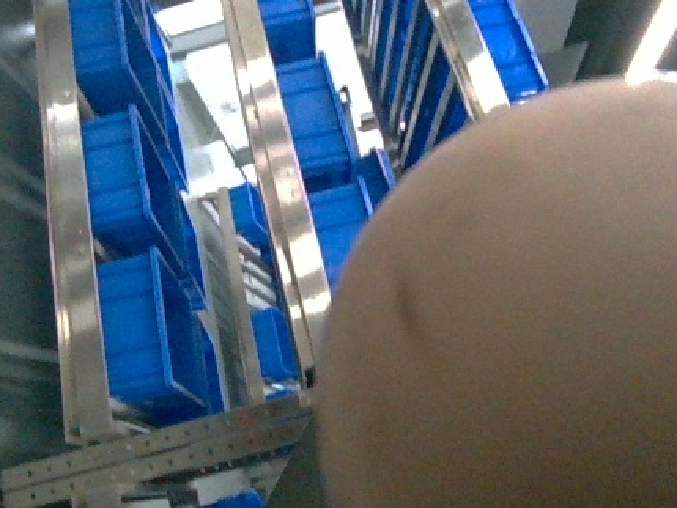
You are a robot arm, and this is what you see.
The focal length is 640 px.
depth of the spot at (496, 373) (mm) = 61
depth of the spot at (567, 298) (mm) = 60
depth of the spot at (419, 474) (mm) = 64
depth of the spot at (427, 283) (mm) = 68
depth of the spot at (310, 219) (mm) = 1598
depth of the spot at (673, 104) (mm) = 67
